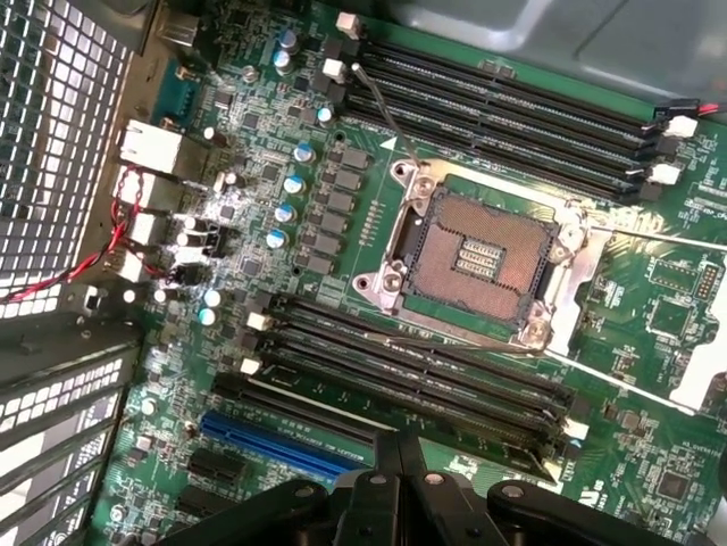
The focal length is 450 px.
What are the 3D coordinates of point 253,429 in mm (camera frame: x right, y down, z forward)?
(-53, 73, 217)

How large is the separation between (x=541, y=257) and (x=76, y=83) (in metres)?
0.20

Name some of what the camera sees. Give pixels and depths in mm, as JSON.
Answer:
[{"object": "motherboard", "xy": [284, 181], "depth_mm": 214}]

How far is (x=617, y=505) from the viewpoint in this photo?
21.0cm

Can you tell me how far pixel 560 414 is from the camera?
0.651 feet

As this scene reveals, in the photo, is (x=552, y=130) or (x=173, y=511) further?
(x=173, y=511)

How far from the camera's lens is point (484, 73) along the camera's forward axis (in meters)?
0.20

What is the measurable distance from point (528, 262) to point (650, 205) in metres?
0.06

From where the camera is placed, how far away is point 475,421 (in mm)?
211

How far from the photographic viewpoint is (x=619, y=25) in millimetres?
160

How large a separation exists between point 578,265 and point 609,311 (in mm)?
29

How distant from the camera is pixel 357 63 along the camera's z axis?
198 millimetres

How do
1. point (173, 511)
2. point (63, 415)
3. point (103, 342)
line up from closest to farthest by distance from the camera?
1. point (63, 415)
2. point (103, 342)
3. point (173, 511)

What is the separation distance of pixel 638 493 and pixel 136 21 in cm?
30.1

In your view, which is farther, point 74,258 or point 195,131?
point 195,131

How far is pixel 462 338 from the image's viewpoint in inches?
8.28

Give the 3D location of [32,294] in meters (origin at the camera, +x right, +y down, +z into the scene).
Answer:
(-0.127, 0.006, 0.170)

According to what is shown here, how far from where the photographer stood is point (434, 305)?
0.21 metres
